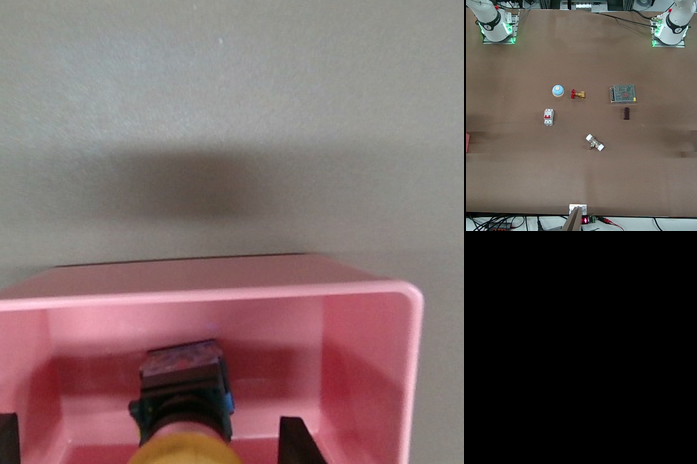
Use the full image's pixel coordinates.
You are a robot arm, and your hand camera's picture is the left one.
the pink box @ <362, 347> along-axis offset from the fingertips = 0.9 centimeters
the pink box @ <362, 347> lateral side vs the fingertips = Right
